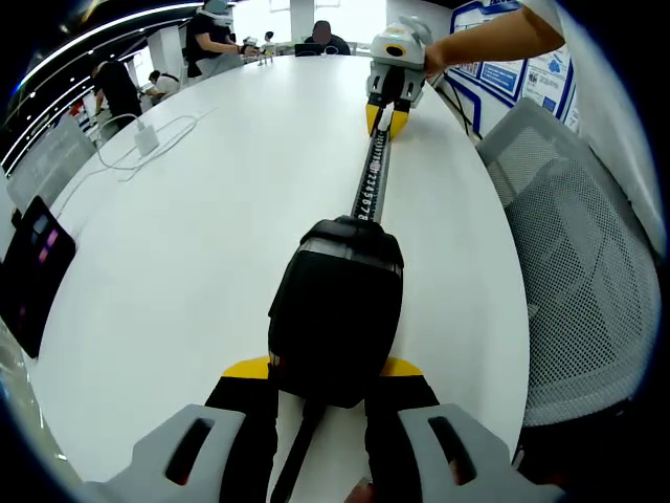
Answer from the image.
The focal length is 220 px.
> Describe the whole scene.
A wide-angle view looks along a long white table, where a gripper with yellow-tipped fingers holds a dark tape measure and a hand-held gripper at the other end holds the extended tape. A dark tablet-like device and a white cable with a small white box are on the left, and a grey mesh surface is on the right. Several people are in the background of the bright room, and posters with blue borders hang on the right.
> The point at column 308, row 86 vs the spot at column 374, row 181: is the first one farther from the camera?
yep
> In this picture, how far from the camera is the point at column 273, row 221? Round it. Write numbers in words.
twenty centimetres
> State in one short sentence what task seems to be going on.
A tape measure is being pulled out along a white table using two grippers.
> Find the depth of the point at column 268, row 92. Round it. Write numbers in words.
forty-six centimetres
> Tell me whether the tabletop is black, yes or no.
No, it is white.
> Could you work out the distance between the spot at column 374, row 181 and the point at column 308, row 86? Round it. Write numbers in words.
forty-nine centimetres
